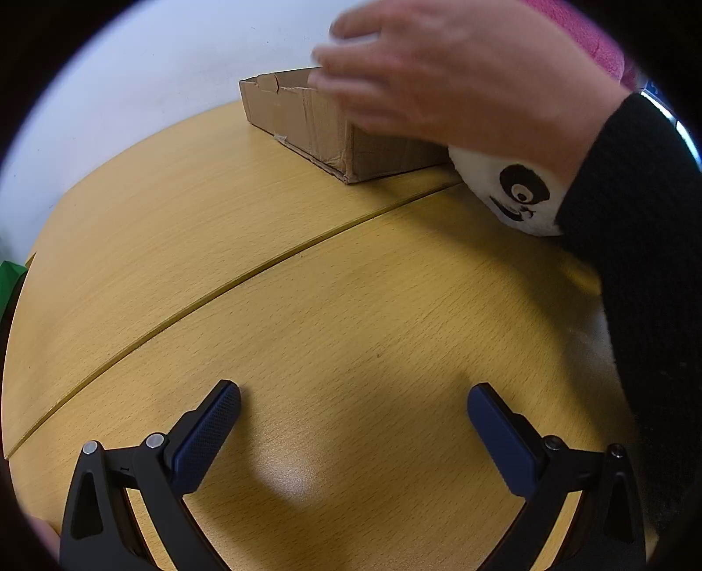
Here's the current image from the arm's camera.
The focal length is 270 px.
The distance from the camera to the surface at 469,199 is 9.3 inches.
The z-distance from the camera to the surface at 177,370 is 5.4 inches.
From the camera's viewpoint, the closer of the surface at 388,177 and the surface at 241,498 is the surface at 241,498.
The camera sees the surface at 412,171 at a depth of 10.5 inches.
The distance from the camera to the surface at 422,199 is 9.1 inches.
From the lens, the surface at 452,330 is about 6.0 inches away.
